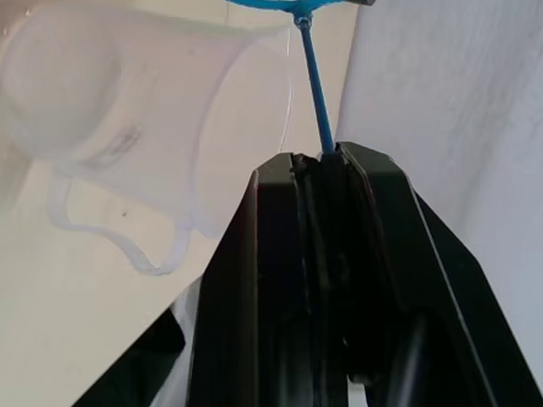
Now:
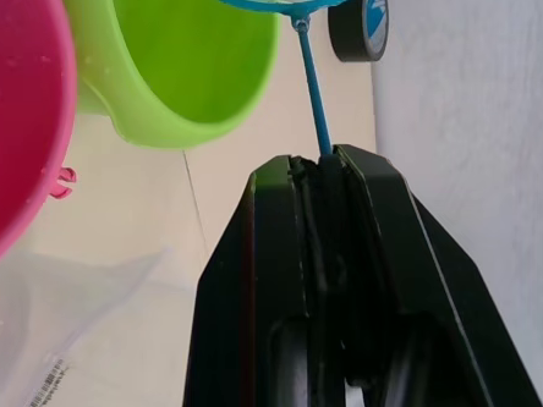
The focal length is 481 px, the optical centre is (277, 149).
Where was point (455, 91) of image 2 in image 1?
[422, 52]
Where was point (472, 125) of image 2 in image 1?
[428, 84]
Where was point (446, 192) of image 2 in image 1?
[392, 139]
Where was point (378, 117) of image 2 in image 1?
[351, 62]
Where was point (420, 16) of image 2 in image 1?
out of view
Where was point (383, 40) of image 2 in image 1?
out of view
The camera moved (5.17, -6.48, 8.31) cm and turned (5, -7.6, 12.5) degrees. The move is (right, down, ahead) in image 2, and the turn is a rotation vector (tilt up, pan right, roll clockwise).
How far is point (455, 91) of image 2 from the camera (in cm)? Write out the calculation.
Match in image 1: (422, 52)
Lens distortion: small
With the camera's turn undone = (422, 52) rotated by (-5, 7.6, -12.5) degrees = (470, 54)
Disparity in y = 54 − 91 = -37 px
Pixels from centre = 54 − 149 = -95 px
Depth = (focal length × move down − pixels from centre × move ahead) / disparity = (481 × (-6.48) − (-95) × 8.31) / (-37) = (-3116.88 − (-789.45)) / (-37) = -2327.43 / (-37) = 62.9 cm
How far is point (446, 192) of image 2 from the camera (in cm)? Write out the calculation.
Match in image 1: (392, 139)
Lens distortion: small
With the camera's turn undone = (392, 139) rotated by (-5, 7.6, -12.5) degrees = (461, 148)
Disparity in y = 148 − 192 = -44 px
Pixels from centre = 148 − 149 = -1 px
Depth = (focal length × move down − pixels from centre × move ahead) / disparity = (481 × (-6.48) − (-1) × 8.31) / (-44) = (-3116.88 − (-8.31)) / (-44) = -3108.57 / (-44) = 70.6 cm
